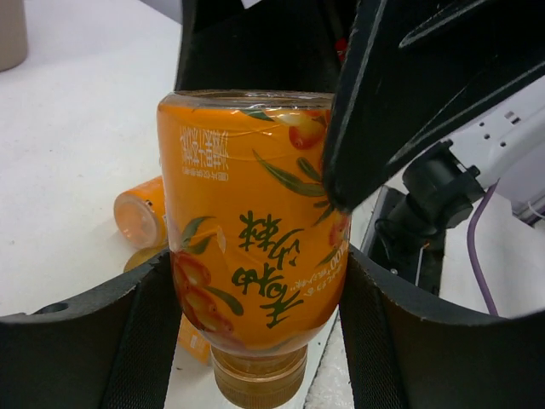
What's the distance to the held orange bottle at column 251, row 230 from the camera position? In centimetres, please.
8.8

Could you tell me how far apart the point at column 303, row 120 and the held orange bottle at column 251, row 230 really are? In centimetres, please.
3.1

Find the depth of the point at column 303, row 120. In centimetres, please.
7.9

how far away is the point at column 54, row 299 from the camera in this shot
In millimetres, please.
286

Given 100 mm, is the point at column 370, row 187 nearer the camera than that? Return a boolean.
True

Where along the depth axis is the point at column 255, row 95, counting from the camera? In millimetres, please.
87

